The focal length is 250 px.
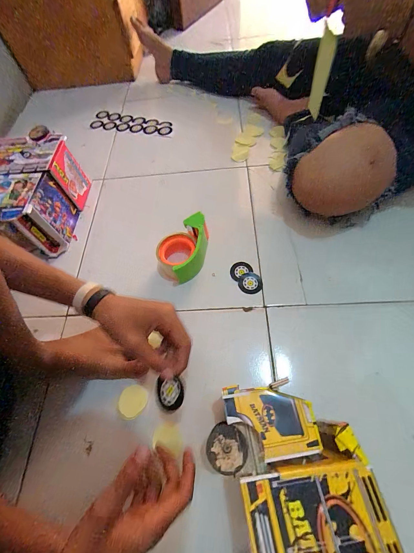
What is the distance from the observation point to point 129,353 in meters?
0.306

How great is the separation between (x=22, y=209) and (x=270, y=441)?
57.2 centimetres

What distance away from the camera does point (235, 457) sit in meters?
0.287

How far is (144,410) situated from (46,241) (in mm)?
426

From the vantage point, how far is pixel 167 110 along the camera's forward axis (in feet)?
2.957

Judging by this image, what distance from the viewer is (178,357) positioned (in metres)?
0.312

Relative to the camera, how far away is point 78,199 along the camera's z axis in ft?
2.049

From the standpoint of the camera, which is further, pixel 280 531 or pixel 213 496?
pixel 213 496

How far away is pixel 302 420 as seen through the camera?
29.1 cm

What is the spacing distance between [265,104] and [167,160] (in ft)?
1.168

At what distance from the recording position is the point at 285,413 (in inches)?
11.64

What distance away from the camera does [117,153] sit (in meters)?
0.899

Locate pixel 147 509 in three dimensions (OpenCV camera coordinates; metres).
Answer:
(-0.066, 0.258, 0.276)

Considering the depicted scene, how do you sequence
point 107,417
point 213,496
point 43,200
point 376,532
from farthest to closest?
point 43,200, point 107,417, point 213,496, point 376,532

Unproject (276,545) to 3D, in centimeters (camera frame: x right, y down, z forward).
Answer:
(6.4, 24.9, 23.0)

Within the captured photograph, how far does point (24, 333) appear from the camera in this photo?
1.082 feet

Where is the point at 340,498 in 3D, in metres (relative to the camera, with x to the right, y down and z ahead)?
(0.131, 0.217, 0.243)

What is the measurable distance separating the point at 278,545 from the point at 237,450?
0.082 meters

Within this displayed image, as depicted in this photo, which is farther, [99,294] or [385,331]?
[385,331]

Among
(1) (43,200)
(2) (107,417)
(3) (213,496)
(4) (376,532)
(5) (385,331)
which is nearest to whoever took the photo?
(4) (376,532)

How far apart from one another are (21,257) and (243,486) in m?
0.374

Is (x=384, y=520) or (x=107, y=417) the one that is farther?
(x=107, y=417)

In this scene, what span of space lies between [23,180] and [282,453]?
0.671 m
